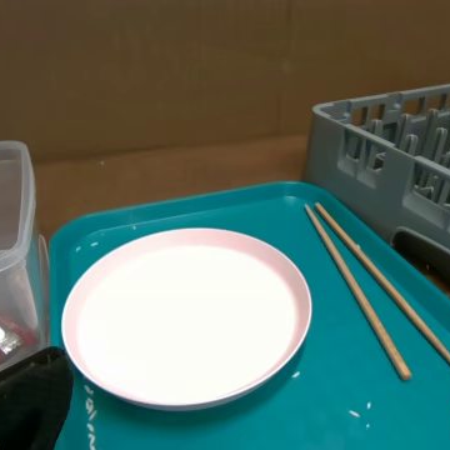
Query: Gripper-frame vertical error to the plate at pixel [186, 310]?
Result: Down by 13.1 cm.
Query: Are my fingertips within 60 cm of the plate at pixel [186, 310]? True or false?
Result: True.
